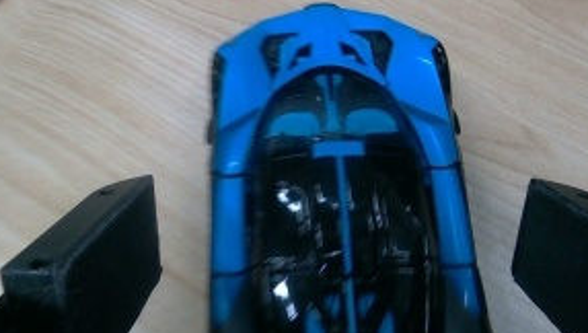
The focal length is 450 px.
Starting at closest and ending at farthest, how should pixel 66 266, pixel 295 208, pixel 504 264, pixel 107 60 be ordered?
pixel 66 266 < pixel 295 208 < pixel 504 264 < pixel 107 60

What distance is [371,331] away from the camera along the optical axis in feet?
0.295

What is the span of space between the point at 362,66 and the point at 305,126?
0.026 metres

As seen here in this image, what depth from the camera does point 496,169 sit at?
0.452 feet

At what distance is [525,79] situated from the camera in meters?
0.152

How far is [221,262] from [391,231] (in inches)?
1.54

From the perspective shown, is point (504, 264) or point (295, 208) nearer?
point (295, 208)

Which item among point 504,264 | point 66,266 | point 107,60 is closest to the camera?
point 66,266

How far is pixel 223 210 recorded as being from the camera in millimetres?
107

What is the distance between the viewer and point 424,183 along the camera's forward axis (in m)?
0.106

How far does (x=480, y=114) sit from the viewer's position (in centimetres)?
14.6

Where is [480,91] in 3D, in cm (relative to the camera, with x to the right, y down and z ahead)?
(6.2, -2.5, 15.0)

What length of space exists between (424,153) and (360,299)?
0.131ft

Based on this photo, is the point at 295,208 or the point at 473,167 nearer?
the point at 295,208

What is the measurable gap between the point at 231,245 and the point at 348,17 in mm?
78

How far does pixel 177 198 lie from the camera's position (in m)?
0.137

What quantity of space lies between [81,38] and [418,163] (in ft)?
0.430

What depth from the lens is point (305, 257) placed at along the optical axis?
96 millimetres

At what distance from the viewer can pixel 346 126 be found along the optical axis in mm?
111

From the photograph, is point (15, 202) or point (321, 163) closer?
point (321, 163)

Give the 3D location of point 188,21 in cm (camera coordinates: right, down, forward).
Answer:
(-3.9, -5.3, 16.6)

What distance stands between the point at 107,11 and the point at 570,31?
0.169 meters

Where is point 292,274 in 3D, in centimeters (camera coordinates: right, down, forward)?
(0.0, 2.3, 9.5)
